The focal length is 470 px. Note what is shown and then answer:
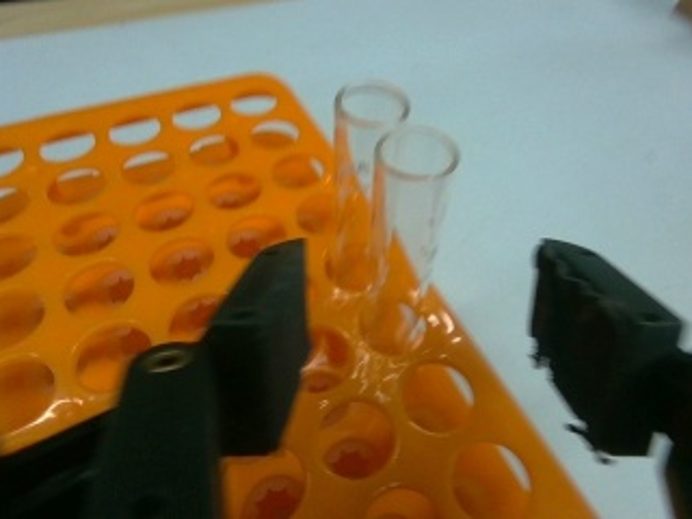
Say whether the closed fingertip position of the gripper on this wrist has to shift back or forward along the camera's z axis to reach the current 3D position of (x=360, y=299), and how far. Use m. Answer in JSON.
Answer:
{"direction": "forward", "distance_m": 0.019}

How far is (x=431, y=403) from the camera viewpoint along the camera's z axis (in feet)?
0.382

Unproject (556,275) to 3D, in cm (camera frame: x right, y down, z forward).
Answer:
(4.0, 0.3, 8.6)

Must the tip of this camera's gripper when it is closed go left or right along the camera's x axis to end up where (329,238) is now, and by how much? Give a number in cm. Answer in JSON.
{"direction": "left", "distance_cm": 2.2}

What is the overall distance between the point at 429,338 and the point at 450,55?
24.7 centimetres

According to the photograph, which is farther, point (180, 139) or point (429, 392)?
point (180, 139)

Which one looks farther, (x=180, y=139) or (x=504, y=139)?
(x=504, y=139)

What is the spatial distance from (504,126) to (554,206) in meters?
0.064

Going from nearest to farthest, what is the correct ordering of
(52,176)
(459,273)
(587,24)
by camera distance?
(52,176), (459,273), (587,24)

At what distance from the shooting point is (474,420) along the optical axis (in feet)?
0.366

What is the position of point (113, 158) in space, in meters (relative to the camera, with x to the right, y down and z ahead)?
(-0.080, -0.035, 0.168)

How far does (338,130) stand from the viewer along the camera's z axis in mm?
98

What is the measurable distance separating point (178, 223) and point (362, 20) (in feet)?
0.816

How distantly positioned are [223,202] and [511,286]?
0.120 meters

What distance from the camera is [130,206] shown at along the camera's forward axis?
0.154m

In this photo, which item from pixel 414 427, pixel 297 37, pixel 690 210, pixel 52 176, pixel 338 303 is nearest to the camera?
pixel 414 427

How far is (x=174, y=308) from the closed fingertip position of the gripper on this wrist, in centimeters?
6.6

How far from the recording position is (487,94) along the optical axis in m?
0.283

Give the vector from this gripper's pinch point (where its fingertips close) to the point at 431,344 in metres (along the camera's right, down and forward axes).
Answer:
(0.005, 0.015, 0.012)

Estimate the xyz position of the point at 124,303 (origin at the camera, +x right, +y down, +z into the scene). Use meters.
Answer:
(-0.060, 0.012, 0.132)

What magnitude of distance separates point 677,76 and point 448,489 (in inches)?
13.28

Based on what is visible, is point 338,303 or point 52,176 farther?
point 52,176

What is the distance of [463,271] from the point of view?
200 millimetres

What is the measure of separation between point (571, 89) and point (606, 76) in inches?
1.36

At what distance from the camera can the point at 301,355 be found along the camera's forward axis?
92 mm

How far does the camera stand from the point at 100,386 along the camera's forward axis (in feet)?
0.392

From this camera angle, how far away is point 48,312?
12.9cm
